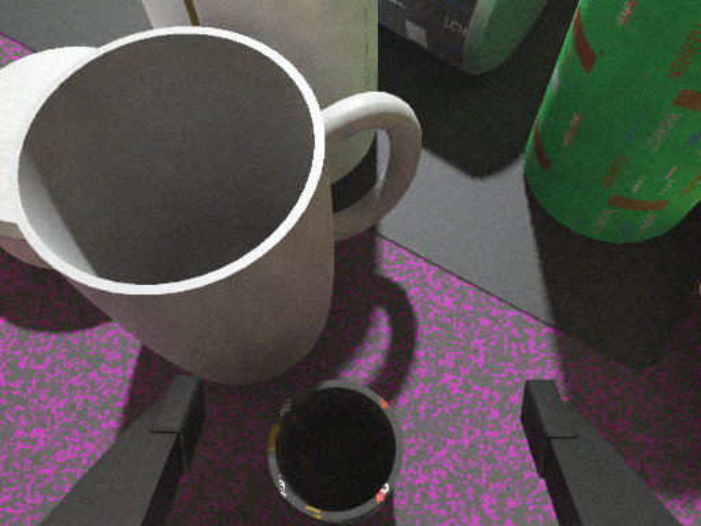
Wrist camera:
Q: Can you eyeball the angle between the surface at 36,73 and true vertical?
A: Roughly 90 deg.
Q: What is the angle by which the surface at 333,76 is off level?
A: Roughly 90 deg.
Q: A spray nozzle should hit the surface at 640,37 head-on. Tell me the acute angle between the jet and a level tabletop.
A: Roughly 0 deg.
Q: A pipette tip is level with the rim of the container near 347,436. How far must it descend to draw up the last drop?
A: Roughly 5.0 centimetres.
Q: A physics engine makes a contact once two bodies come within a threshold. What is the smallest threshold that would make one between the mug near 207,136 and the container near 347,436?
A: Roughly 1.9 centimetres.
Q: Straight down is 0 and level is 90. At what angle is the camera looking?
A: Roughly 24 deg.
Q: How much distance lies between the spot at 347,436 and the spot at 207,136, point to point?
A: Roughly 10.8 centimetres.
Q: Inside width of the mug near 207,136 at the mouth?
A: Roughly 7.0 centimetres.
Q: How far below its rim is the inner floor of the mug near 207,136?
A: Roughly 9.7 centimetres.
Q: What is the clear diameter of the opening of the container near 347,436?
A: Roughly 3.1 centimetres.
